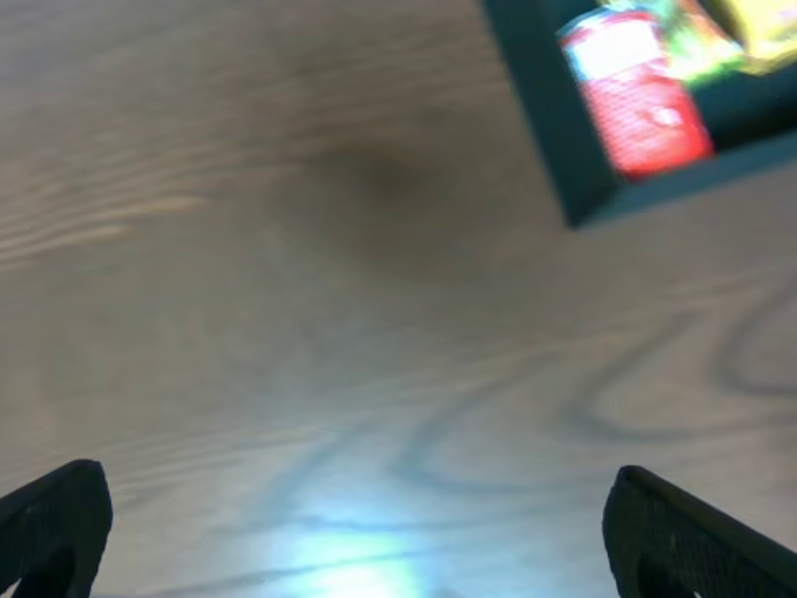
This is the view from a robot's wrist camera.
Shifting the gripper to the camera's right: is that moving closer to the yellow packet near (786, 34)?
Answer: yes
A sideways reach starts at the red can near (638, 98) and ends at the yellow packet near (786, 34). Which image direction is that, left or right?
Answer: right
